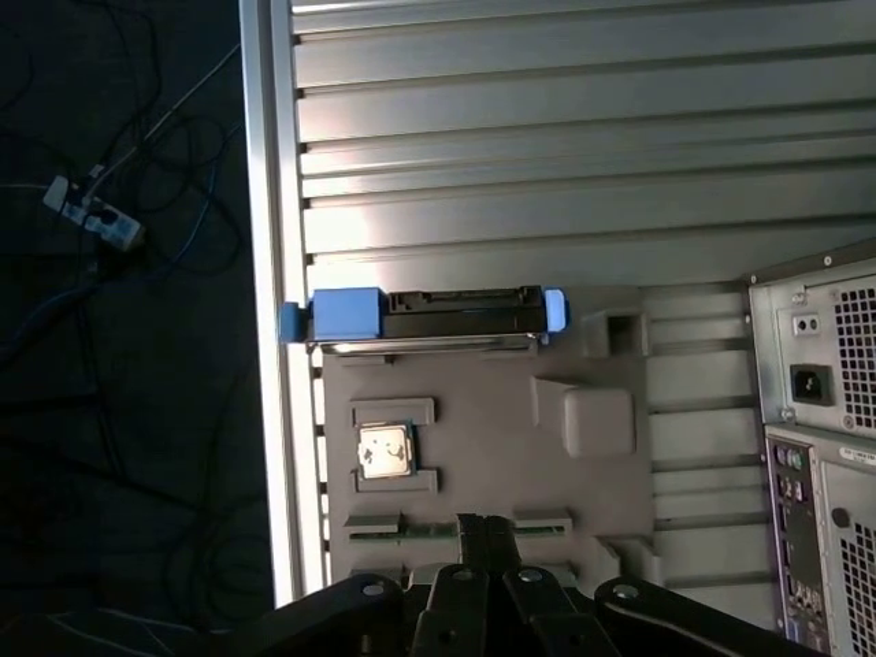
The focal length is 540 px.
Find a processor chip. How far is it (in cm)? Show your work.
Location: (383, 451)
Edges: (357, 452), (413, 448)
Apparent size = √((413 - 357)² + (452 - 448)²) = 56 px
Real size ≈ 3.7 cm
Depth = focal length × real size / apparent size = 540 × 3.7 / 56 = 35.7 cm
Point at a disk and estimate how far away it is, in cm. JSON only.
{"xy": [423, 315], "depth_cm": 22.0}
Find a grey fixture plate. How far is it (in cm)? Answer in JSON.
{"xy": [601, 479], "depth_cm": 36.4}
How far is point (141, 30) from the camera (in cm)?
124.6
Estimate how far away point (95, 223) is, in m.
1.196
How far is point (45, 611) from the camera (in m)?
1.234
